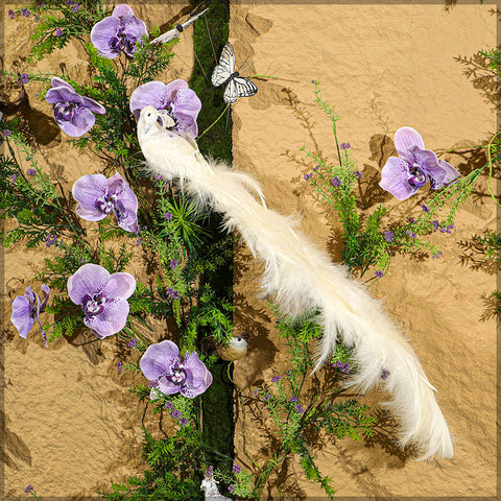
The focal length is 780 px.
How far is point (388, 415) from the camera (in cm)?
101.4
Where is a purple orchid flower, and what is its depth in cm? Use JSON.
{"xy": [101, 297], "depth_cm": 96.4}
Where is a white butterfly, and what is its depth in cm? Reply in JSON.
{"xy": [232, 77], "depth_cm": 105.8}
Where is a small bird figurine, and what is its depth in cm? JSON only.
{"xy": [234, 348], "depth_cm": 101.7}
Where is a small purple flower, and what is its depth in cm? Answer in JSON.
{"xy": [413, 166], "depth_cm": 99.4}
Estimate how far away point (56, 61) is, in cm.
108.9
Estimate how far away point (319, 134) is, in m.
1.076
